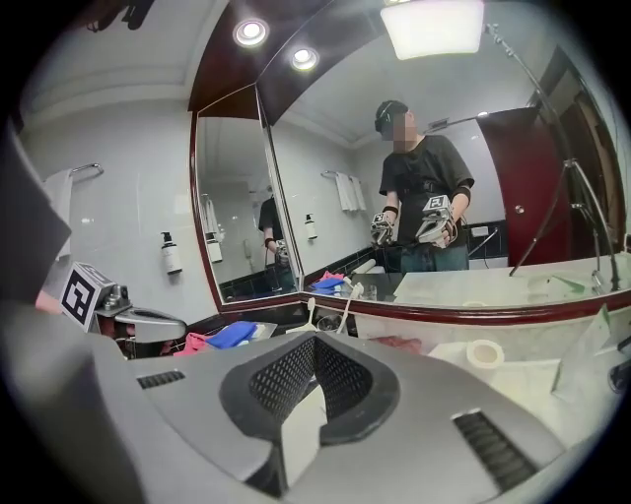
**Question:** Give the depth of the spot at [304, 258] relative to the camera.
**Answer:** Roughly 37.4 inches

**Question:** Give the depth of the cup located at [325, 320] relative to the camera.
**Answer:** Roughly 15.7 inches

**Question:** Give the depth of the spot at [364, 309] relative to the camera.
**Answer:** Roughly 13.9 inches

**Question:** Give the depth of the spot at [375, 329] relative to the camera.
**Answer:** Roughly 13.4 inches

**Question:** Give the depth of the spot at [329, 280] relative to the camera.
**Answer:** Roughly 31.8 inches

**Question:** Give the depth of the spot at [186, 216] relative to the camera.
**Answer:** Roughly 20.1 inches

